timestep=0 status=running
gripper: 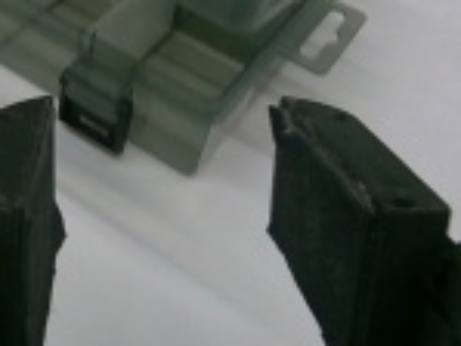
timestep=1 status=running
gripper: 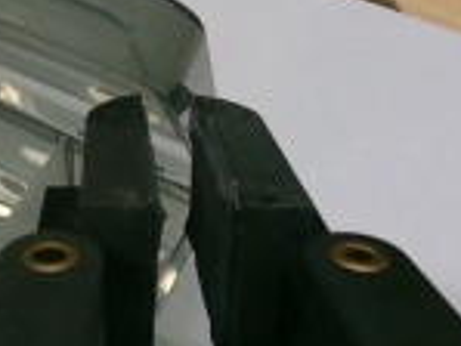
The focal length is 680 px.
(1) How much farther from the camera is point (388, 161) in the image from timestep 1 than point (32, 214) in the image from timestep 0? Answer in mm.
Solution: 204
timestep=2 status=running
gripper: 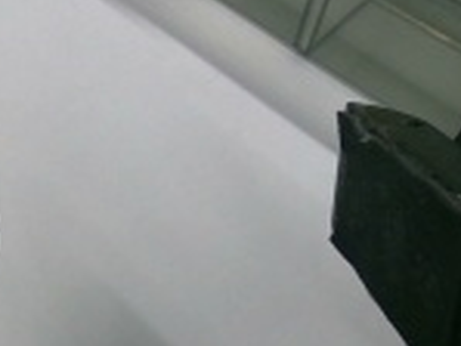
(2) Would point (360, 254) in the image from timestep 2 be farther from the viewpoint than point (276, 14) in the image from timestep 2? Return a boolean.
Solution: False
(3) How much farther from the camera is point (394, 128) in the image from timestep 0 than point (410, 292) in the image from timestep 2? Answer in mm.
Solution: 190
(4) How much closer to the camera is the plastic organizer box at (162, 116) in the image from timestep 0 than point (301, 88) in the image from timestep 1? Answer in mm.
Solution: 72
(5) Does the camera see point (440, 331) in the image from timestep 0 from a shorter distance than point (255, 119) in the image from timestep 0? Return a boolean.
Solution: True
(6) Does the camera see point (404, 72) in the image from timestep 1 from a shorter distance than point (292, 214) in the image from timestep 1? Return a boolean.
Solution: False
